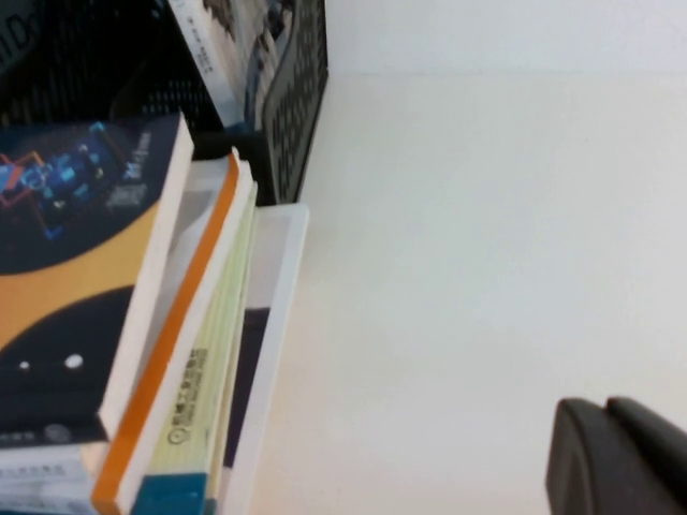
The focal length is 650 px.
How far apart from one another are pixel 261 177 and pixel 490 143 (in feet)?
0.680

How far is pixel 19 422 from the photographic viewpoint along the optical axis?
187mm

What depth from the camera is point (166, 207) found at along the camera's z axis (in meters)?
0.265

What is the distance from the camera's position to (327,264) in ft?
1.283

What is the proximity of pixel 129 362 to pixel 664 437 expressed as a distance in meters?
0.161

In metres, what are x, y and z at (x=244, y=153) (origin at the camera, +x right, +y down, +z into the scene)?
(-0.051, -0.061, 0.338)

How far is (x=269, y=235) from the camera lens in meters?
0.339

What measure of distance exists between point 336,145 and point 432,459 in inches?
10.63

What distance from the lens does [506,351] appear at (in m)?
0.335

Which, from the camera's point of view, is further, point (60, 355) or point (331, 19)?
point (331, 19)

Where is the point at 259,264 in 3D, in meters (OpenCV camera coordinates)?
(-0.041, -0.004, 0.323)

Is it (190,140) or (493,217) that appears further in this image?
(493,217)

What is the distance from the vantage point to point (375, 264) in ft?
1.277

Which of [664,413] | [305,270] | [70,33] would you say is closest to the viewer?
[664,413]

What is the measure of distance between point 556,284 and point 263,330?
0.578 ft

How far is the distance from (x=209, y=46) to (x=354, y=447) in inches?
9.29

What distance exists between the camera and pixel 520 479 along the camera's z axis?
28.2cm

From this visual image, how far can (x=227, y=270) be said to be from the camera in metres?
0.290

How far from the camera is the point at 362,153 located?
0.478m

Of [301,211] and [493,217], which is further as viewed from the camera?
[493,217]

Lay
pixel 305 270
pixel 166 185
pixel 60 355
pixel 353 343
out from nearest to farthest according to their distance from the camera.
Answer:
pixel 60 355 → pixel 166 185 → pixel 353 343 → pixel 305 270

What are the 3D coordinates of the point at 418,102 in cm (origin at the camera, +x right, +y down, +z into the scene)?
(6.2, -13.8, 53.0)

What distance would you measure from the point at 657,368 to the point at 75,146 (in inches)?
11.58
